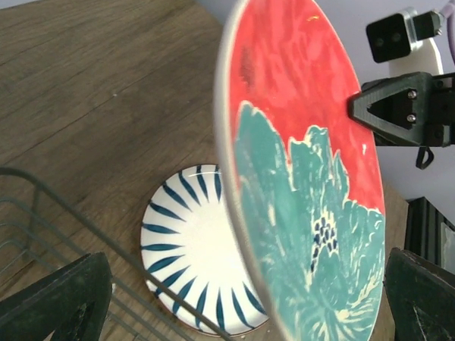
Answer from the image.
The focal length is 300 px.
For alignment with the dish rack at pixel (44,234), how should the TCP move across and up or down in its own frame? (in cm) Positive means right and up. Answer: (-19.2, -10.9)
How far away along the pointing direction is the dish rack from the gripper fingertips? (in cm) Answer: 15.2
